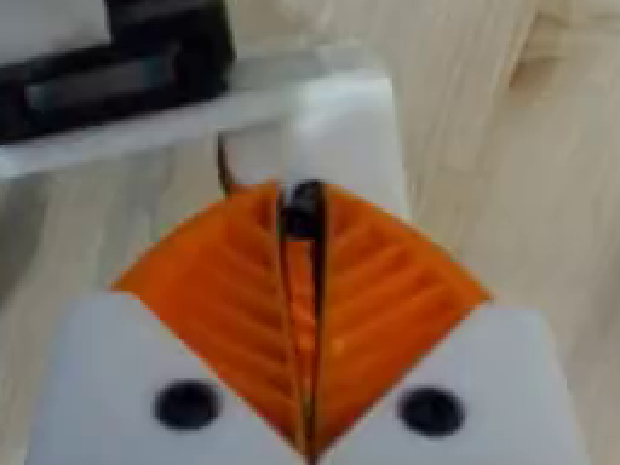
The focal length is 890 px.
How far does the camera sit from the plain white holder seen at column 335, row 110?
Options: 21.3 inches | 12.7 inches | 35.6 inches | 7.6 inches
7.6 inches

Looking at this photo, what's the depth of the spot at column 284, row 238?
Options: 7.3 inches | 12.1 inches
7.3 inches

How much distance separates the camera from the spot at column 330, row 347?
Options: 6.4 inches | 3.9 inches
6.4 inches

